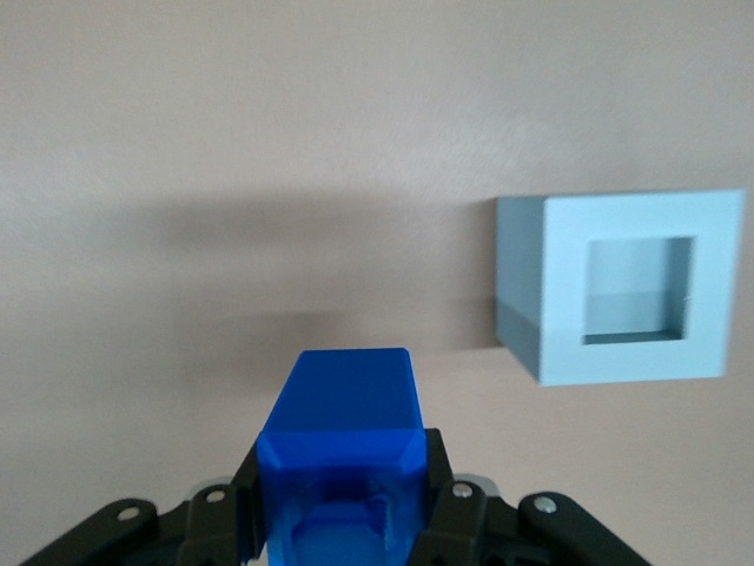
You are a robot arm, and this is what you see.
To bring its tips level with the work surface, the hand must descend 143 millimetres.
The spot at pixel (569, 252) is 80 millimetres above the work surface.
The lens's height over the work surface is 285 millimetres.
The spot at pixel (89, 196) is 0 millimetres above the work surface.
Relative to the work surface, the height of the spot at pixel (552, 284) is 80 millimetres.
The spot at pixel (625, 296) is 71 millimetres above the work surface.
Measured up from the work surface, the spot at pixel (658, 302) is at 72 millimetres.
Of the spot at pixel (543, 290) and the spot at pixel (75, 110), the spot at pixel (543, 290) is higher.
